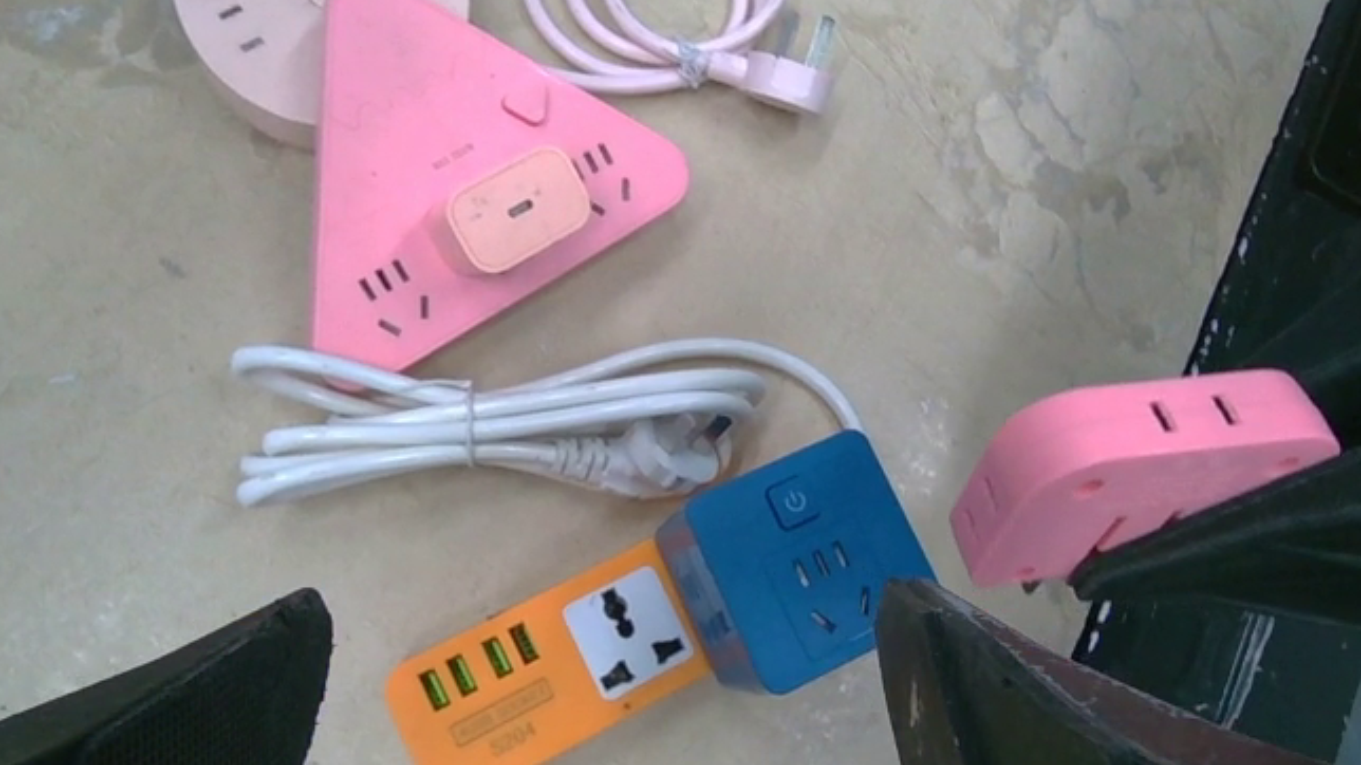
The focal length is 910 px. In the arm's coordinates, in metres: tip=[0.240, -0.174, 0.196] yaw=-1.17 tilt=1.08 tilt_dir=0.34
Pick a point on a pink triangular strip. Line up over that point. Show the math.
Pink triangular strip: pixel (413, 187)
Where the gripper would land: (579, 631)
Gap right in the picture: about -0.059 m
Gap up in the picture: about 0.142 m
Picture right, in the arm's axes = (cos(yaw), sin(yaw)) = (cos(-1.17), sin(-1.17)) = (0.390, -0.921)
Picture up, in the arm's axes = (-sin(yaw), cos(yaw)) = (0.921, 0.390)
Move = gap right * picture right + gap up * picture up = -0.059 * (0.390, -0.921) + 0.142 * (0.921, 0.390) = (0.108, 0.110) m
Target = tip + move = (0.240, -0.174) + (0.108, 0.110) = (0.348, -0.064) m
Distance to move = sqrt(0.108^2 + 0.110^2) = 0.154 m
Lined up already (within 0.02 m)? 0.154 >= 0.02, so no
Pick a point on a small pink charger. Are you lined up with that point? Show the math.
Small pink charger: pixel (516, 212)
Where the gripper would land: (579, 631)
Gap right in the picture: about -0.023 m
Gap up in the picture: about 0.122 m
Picture right, in the arm's axes = (cos(yaw), sin(yaw)) = (cos(-1.17), sin(-1.17)) = (0.390, -0.921)
Picture up, in the arm's axes = (-sin(yaw), cos(yaw)) = (0.921, 0.390)
Move = gap right * picture right + gap up * picture up = -0.023 * (0.390, -0.921) + 0.122 * (0.921, 0.390) = (0.103, 0.069) m
Target = tip + move = (0.240, -0.174) + (0.103, 0.069) = (0.343, -0.105) m
Distance to move = sqrt(0.103^2 + 0.069^2) = 0.124 m
Lined up (within 0.02 m)? 0.124 >= 0.02, so no
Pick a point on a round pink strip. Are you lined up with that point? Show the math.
Round pink strip: pixel (231, 26)
Where the gripper would land: (579, 631)
Gap right in the picture: about -0.125 m
Gap up in the picture: about 0.201 m
Picture right, in the arm's axes = (cos(yaw), sin(yaw)) = (cos(-1.17), sin(-1.17)) = (0.390, -0.921)
Picture up, in the arm's axes = (-sin(yaw), cos(yaw)) = (0.921, 0.390)
Move = gap right * picture right + gap up * picture up = -0.125 * (0.390, -0.921) + 0.201 * (0.921, 0.390) = (0.136, 0.194) m
Target = tip + move = (0.240, -0.174) + (0.136, 0.194) = (0.376, 0.020) m
Distance to move = sqrt(0.136^2 + 0.194^2) = 0.237 m
Lined up (within 0.02 m)? 0.237 >= 0.02, so no
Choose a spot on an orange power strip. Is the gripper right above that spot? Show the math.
Orange power strip: pixel (542, 675)
Where the gripper would land: (579, 631)
Gap right in the picture: about -0.011 m
Gap up in the picture: about -0.014 m
Picture right, in the arm's axes = (cos(yaw), sin(yaw)) = (cos(-1.17), sin(-1.17)) = (0.390, -0.921)
Picture up, in the arm's axes = (-sin(yaw), cos(yaw)) = (0.921, 0.390)
Move = gap right * picture right + gap up * picture up = -0.011 * (0.390, -0.921) + (-0.014) * (0.921, 0.390) = (-0.017, 0.005) m
Target = tip + move = (0.240, -0.174) + (-0.017, 0.005) = (0.223, -0.169) m
Distance to move = sqrt((-0.017)^2 + 0.005^2) = 0.018 m
Lined up (within 0.02 m)? 0.018 < 0.02, so yes
